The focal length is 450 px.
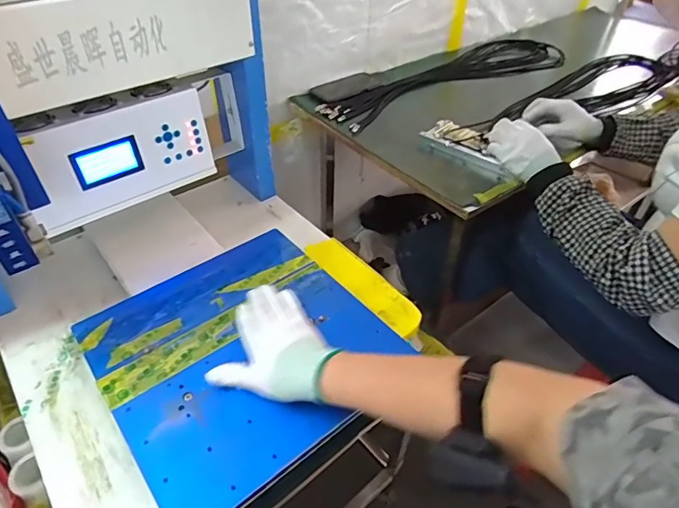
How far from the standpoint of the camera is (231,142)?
0.766 m

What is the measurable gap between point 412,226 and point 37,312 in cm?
86.2

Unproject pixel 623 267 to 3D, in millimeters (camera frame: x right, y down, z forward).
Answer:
(341, 16, 555)

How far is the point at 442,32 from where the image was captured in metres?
1.118

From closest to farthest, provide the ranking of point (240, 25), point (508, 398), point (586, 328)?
point (508, 398) → point (240, 25) → point (586, 328)

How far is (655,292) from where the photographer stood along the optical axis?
1.771 feet

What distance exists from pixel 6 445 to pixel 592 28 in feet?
5.636

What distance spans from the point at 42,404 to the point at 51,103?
1.124 feet

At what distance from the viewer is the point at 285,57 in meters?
0.920

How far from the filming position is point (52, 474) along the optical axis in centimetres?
45.2

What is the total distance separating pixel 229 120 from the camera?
0.738 m

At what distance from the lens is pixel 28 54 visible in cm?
46.7

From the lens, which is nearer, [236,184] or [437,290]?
[236,184]

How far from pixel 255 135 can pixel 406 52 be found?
0.546m

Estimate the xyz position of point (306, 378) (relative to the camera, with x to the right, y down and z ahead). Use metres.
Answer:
(-0.032, 0.118, 0.433)

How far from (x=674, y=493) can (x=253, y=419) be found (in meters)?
0.352

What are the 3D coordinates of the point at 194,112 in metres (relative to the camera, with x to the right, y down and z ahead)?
(-0.208, -0.202, 0.641)

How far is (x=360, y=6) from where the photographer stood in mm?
939

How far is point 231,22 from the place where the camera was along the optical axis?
1.948 feet

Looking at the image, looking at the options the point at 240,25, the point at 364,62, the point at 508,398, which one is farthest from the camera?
the point at 364,62

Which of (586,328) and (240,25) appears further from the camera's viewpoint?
(586,328)

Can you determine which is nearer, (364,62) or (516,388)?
(516,388)

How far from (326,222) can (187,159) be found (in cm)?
53.0
